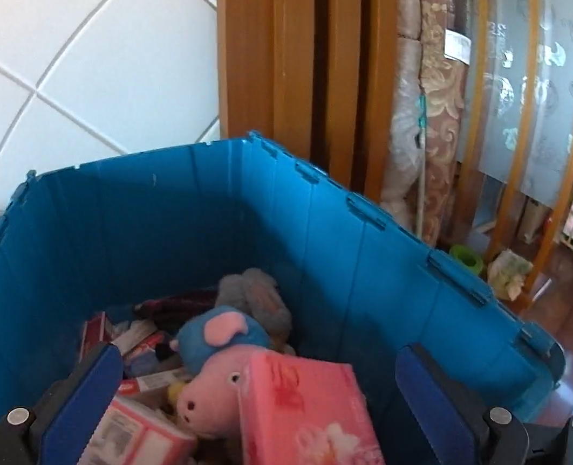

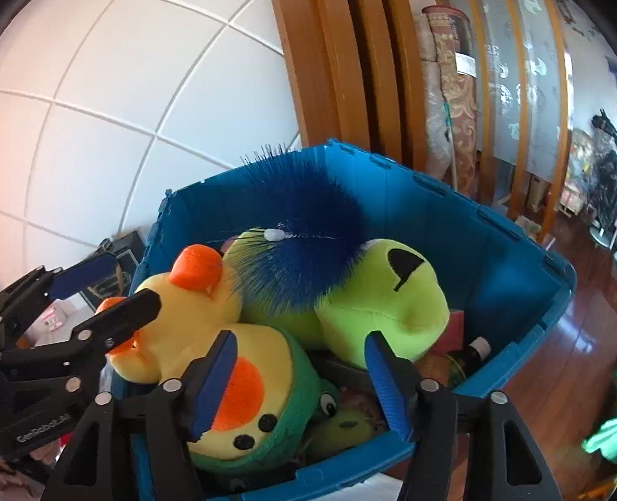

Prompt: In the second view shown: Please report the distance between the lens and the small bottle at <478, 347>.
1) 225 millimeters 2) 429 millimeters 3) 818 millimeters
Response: 1

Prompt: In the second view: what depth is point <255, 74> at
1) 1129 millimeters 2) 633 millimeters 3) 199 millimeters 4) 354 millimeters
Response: 2

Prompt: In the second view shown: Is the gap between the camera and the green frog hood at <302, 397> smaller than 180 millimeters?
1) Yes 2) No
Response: 1

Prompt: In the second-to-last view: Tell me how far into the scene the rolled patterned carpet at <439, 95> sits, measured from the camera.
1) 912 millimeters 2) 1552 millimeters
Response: 1

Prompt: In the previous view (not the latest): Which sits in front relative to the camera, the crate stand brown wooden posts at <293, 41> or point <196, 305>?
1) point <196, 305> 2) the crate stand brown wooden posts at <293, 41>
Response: 1

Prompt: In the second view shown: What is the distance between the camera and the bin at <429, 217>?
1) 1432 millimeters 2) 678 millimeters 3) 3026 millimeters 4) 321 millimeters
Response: 4

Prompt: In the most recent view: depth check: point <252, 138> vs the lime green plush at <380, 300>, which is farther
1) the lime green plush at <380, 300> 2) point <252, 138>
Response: 2

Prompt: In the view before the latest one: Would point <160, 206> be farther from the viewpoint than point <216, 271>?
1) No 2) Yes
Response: 1

